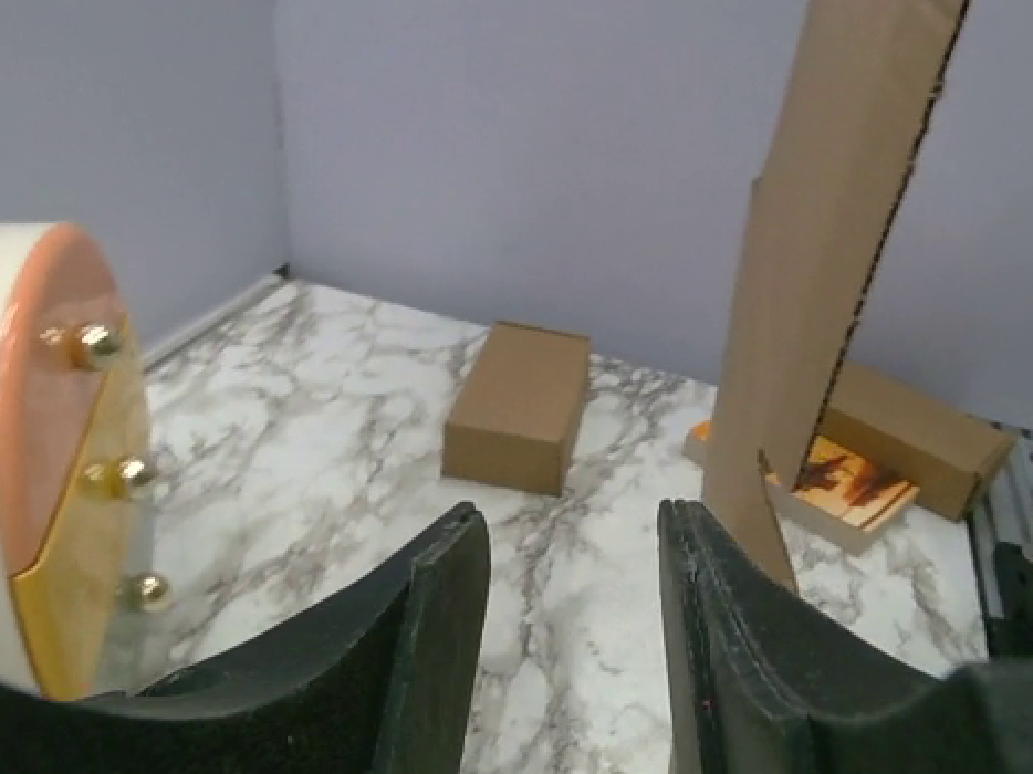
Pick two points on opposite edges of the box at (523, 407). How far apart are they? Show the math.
Actual size ≈ 9.7 cm
Edge pixels: (459, 395), (579, 418)
Size in the image = √((579 - 459)² + (418 - 395)²) = 122 px
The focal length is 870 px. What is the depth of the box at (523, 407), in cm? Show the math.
Depth = focal length · actual size / size in the image = 870 · 9.7 / 122 = 69.2 cm
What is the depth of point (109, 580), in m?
0.40
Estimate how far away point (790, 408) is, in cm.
16.4
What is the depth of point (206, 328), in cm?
82.1
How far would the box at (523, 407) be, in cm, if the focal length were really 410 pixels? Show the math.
Depth = focal length · actual size / size in the image = 410 · 9.7 / 122 = 32.6 cm
